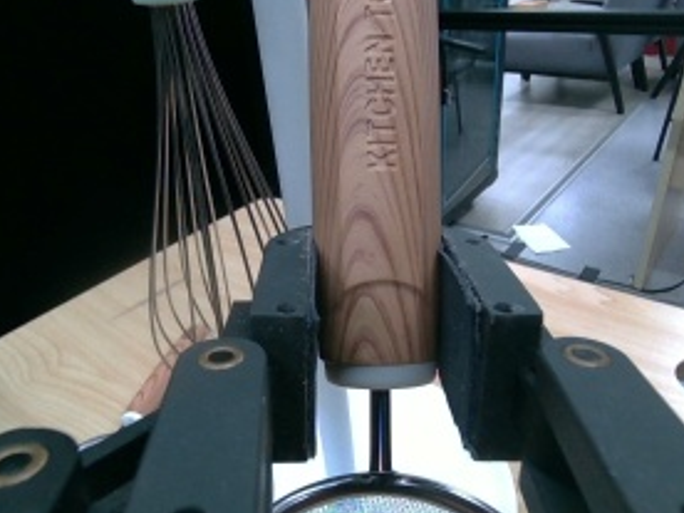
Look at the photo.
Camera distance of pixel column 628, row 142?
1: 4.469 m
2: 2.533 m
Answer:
2
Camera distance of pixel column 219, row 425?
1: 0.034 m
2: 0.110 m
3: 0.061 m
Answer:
3
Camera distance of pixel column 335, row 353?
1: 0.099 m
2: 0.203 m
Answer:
1
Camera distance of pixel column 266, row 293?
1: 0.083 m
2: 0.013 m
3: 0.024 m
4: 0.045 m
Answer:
1
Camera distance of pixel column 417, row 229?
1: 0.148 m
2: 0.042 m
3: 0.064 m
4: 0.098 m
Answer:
4
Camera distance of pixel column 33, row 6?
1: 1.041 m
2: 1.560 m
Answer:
1
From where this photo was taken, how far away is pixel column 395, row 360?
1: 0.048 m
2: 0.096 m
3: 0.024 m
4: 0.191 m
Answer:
2
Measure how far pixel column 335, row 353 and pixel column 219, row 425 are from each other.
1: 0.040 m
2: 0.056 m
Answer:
1
